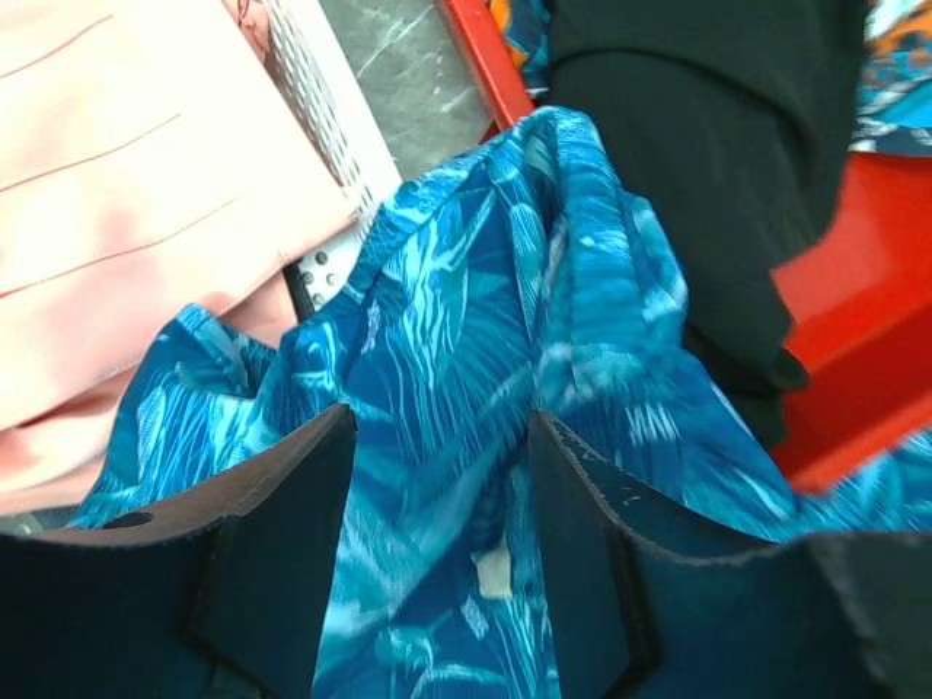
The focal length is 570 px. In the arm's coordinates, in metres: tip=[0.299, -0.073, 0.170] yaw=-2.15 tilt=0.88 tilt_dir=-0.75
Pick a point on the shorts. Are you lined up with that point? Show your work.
Shorts: at (481, 335)
Going straight down, the gripper lands at: (416, 399)
Error right in the picture ≈ 0.022 m
Error up in the picture ≈ 0.023 m
Picture right, in the arm's axes = (cos(yaw), sin(yaw)) = (cos(-2.15), sin(-2.15)) = (-0.547, -0.837)
Picture up, in the arm's axes = (-sin(yaw), cos(yaw)) = (0.837, -0.547)
Move = error right × picture right + error up × picture up = 0.022 × (-0.547, -0.837) + 0.023 × (0.837, -0.547) = (0.007, -0.031) m
New position = tip + move = (0.299, -0.073) + (0.007, -0.031) = (0.306, -0.104) m
Distance to move = √(0.007² + (-0.031)²) = 0.032 m
Lined up (within 0.02 m)? 0.032 ≥ 0.02, so no
